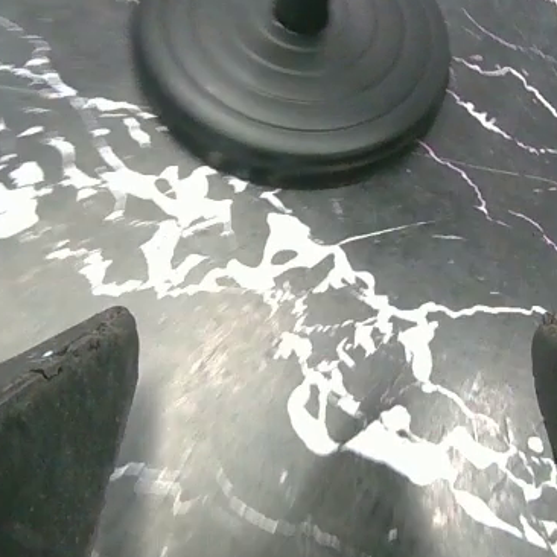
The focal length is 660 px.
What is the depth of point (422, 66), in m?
0.23
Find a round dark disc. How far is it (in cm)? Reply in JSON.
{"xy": [291, 108], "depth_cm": 21.2}
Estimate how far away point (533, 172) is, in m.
0.24
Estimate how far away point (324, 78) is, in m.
0.22
